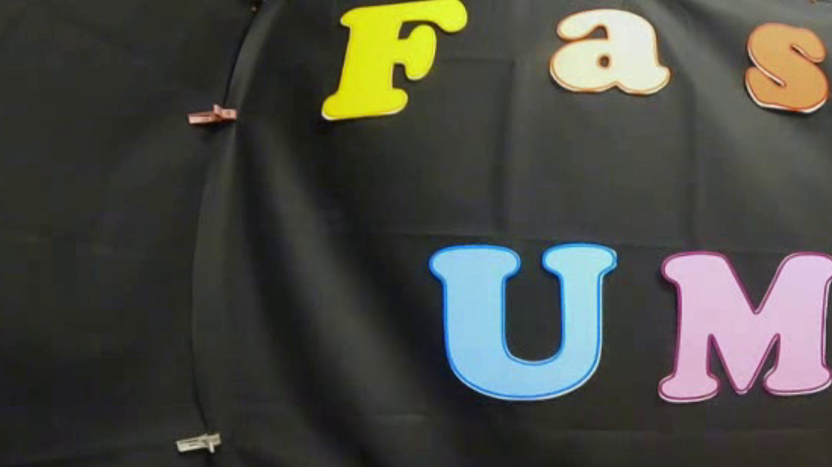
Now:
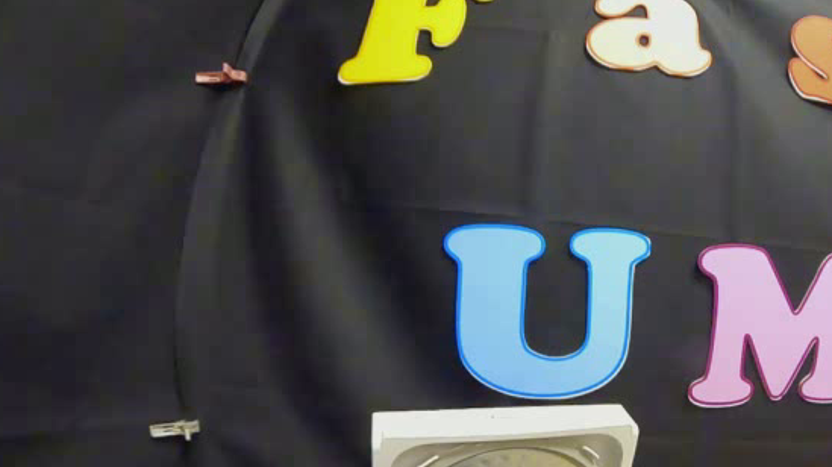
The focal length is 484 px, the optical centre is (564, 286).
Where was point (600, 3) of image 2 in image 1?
[562, 27]
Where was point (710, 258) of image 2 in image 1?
[672, 266]
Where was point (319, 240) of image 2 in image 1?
[317, 266]
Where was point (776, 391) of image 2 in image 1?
[742, 386]
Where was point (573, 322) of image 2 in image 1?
[550, 330]
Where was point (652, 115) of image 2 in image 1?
[615, 134]
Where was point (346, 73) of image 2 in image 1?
[328, 109]
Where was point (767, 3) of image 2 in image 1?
[725, 14]
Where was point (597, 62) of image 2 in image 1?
[561, 86]
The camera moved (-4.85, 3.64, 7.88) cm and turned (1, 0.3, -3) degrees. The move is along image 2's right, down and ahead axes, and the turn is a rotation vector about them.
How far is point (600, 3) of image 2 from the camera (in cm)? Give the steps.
Match in image 1: (562, 27)
Lens distortion: too large to triangulate
Depth by eye ≈ 78.2 cm
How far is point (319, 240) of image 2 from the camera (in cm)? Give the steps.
Match in image 1: (317, 266)
Lens distortion: too large to triangulate
Depth by eye ≈ 76.4 cm
